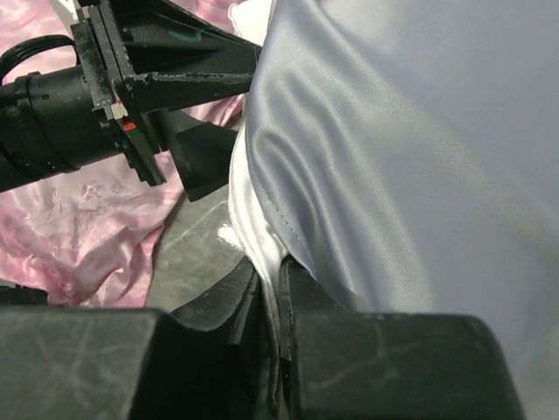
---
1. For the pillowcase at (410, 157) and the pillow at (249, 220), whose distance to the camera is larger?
the pillowcase
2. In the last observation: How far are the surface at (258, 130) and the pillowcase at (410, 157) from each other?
8.1 cm
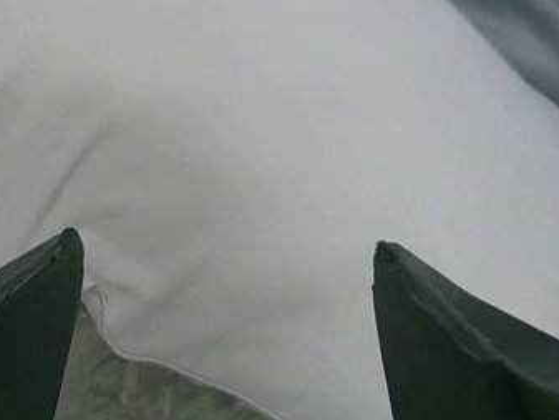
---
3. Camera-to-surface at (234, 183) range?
25.7 cm
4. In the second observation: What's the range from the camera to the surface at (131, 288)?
27.0 cm
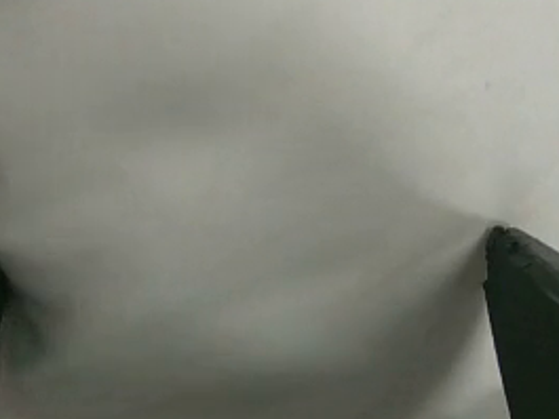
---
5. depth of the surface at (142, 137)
11.3 cm
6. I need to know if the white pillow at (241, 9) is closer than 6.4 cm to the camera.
no
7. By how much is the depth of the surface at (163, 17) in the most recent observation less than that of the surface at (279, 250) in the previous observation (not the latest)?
16.4 cm
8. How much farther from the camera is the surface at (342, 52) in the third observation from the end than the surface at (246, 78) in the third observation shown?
6.9 cm
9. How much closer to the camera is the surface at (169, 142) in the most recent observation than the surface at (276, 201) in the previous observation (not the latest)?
15.0 cm
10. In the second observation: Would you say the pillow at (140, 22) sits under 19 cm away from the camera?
no
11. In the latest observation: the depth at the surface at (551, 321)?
11.4 cm
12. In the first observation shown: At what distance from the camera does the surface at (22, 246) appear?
41.4 cm
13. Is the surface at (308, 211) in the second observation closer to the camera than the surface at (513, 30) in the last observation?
no
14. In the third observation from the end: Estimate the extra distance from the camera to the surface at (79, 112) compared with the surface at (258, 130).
3.5 cm
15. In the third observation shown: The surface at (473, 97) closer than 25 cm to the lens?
yes
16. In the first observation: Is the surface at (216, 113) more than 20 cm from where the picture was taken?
yes
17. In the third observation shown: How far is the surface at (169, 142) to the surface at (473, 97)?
5.2 cm
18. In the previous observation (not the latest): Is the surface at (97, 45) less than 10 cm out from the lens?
no
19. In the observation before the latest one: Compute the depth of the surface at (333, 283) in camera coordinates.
28.4 cm
